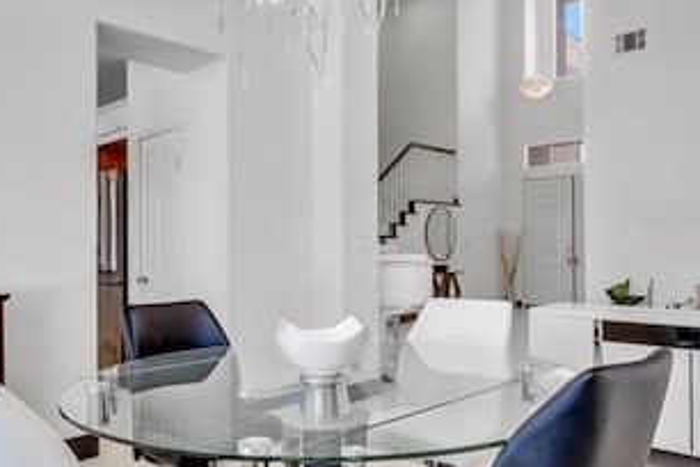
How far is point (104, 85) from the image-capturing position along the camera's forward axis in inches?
248

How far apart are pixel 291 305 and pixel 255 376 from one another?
7.32 ft

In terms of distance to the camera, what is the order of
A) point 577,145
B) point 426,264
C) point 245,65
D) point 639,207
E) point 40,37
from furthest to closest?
point 577,145, point 639,207, point 426,264, point 245,65, point 40,37

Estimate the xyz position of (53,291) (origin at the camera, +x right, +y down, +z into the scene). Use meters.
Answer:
(-1.62, 0.32, 3.40)

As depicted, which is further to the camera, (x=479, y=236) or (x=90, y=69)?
(x=479, y=236)

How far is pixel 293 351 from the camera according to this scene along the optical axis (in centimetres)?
185

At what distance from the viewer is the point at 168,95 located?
15.5ft

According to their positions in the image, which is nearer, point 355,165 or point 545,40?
point 355,165

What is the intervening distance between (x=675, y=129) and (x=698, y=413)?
4.45 meters

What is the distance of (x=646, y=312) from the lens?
3.49 m

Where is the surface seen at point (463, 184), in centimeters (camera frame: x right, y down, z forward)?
(171, -74, 991)

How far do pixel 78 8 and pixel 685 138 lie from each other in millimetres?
5918

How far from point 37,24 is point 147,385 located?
2.22m

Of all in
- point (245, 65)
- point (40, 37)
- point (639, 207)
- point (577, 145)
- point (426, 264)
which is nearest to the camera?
point (40, 37)

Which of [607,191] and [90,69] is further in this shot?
[607,191]

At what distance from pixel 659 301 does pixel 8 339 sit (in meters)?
6.21

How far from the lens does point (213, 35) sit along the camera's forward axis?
13.6 feet

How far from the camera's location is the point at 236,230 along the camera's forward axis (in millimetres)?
4260

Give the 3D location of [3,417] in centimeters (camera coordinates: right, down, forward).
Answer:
(-67, 35, 119)

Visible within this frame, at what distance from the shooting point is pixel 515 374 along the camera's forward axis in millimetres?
2321

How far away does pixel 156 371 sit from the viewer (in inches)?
95.4

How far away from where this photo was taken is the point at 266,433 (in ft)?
5.39

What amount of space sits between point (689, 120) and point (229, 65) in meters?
4.93
